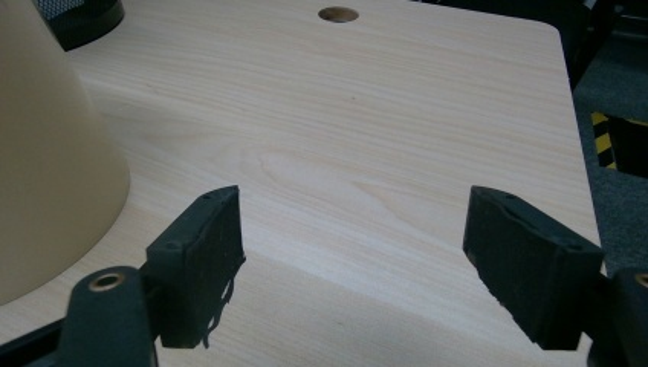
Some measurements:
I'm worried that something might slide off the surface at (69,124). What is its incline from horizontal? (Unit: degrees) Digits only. 86
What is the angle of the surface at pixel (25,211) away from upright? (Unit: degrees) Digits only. 1
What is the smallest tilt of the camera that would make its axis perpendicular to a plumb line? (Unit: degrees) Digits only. 48
